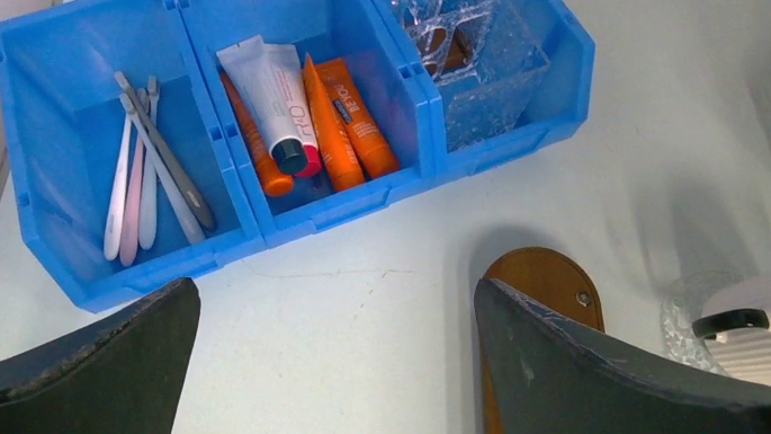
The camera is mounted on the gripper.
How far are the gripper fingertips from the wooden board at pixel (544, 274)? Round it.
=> 31 cm
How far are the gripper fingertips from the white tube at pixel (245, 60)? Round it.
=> 39 cm
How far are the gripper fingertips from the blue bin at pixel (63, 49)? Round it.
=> 41 cm
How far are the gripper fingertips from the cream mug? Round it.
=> 34 cm
